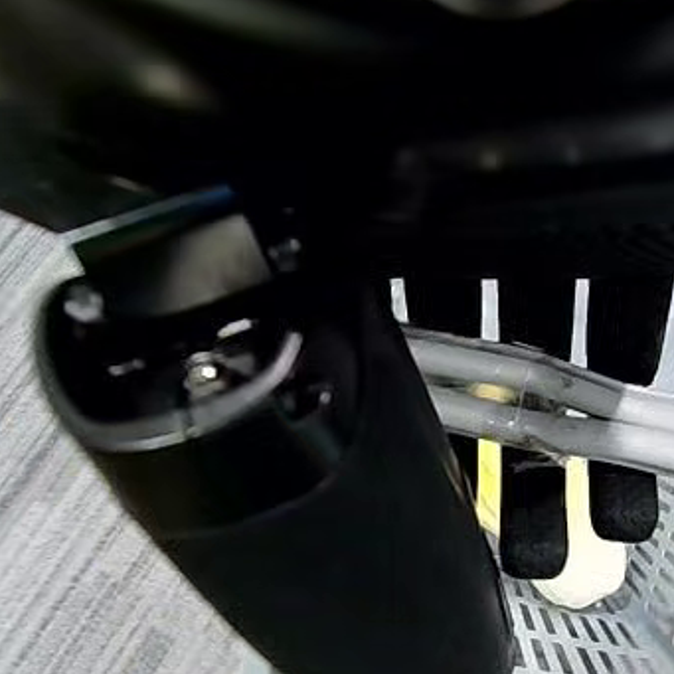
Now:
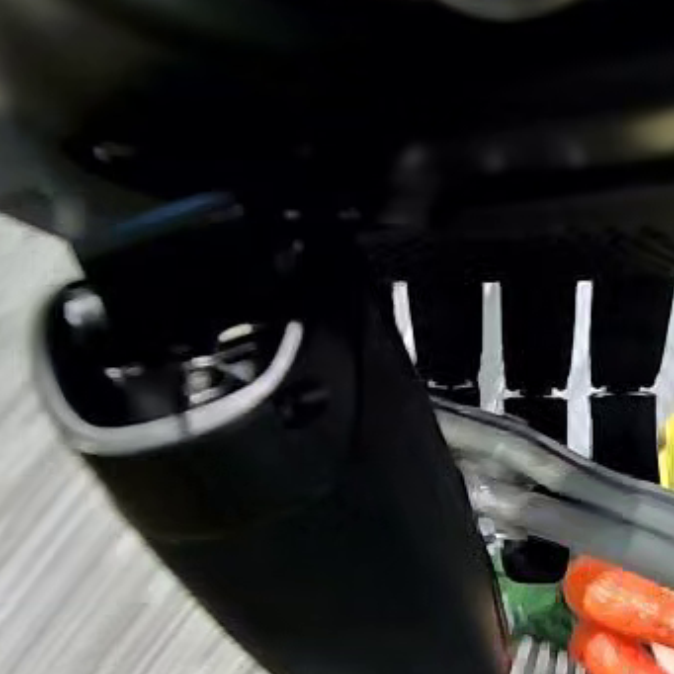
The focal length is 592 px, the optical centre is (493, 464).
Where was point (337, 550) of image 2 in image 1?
on the gripper
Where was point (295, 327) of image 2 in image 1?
moved
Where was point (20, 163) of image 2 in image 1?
on the gripper
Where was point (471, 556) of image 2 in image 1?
on the gripper
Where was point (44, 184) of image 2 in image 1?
on the gripper
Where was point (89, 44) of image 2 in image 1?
on the gripper
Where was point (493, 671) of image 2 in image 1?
on the gripper
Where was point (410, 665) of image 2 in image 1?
on the gripper
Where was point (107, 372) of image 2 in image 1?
on the gripper
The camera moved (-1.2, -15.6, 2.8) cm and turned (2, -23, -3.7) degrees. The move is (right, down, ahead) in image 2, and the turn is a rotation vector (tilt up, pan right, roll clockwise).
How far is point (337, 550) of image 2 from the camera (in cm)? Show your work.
Same point in image 1: it moves with the camera, so can't triangulate
Estimated depth: about 6.2 cm
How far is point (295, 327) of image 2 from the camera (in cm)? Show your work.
Same point in image 1: it moved, so can't triangulate
Estimated depth: about 5.4 cm
